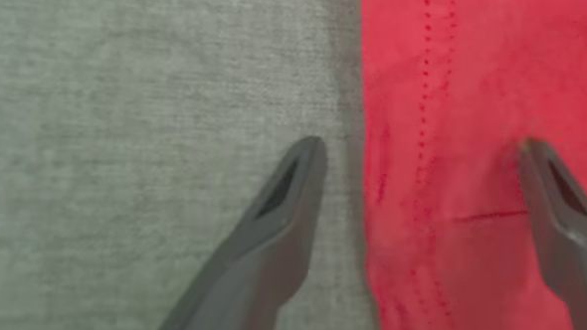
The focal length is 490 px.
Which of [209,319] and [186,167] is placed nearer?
[209,319]

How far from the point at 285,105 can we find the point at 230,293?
0.047 metres

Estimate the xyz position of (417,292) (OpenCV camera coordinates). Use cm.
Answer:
(2.6, 2.7, 9.9)

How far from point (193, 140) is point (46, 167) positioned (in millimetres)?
26

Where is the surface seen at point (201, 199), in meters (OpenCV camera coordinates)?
(-0.017, 0.007, 0.103)

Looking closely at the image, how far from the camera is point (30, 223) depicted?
9.8 cm

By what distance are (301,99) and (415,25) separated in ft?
0.099

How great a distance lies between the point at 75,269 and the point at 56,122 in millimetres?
28

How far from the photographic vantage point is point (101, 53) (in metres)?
0.107

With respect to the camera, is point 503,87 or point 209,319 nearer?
point 209,319

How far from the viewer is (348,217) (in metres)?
0.106

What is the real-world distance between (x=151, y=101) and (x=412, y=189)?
0.056 meters

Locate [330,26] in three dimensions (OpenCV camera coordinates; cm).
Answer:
(0.9, -3.3, 11.6)

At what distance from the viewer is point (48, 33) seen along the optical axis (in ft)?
0.352

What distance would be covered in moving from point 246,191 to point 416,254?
38 mm

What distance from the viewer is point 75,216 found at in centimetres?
9.9

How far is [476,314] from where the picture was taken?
9.7 cm

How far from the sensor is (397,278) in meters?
0.099

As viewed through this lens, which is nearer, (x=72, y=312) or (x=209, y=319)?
(x=209, y=319)

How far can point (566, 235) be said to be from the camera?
73 millimetres

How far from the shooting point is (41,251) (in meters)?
0.097
